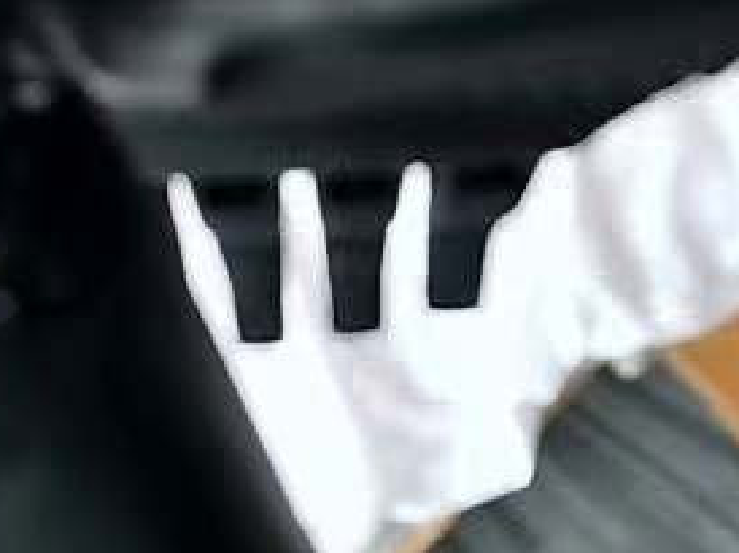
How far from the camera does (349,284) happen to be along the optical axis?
14.7 cm

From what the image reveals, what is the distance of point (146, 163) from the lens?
7.5cm

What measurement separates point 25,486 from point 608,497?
93.1cm

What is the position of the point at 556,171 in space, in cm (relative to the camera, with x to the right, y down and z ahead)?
(10.6, -5.9, 46.7)

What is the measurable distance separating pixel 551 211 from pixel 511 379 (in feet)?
0.35

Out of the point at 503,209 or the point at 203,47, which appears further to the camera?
the point at 503,209

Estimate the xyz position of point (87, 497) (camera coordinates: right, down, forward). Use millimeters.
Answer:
(-23, 18, 66)

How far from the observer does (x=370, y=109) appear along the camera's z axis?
0.06 m

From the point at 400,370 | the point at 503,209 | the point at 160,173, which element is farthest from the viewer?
the point at 400,370

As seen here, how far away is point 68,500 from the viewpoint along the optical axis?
65mm

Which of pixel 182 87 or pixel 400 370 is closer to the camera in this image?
pixel 182 87

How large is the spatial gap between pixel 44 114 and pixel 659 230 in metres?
0.46

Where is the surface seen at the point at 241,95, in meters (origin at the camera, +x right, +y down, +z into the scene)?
(-0.009, -0.013, 0.059)

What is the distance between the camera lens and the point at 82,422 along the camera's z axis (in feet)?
0.22

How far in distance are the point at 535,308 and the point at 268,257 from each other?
1.191 feet

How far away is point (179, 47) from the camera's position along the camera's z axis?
2.14 inches

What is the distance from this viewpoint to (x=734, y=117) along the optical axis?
468 mm

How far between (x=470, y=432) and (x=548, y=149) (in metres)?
0.46

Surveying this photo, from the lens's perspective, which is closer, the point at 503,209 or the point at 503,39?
the point at 503,39

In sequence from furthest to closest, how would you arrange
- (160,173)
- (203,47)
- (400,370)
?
1. (400,370)
2. (160,173)
3. (203,47)

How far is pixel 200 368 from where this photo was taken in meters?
0.08

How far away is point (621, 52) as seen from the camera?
5.8 cm

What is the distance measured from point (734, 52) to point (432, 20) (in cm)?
2.3
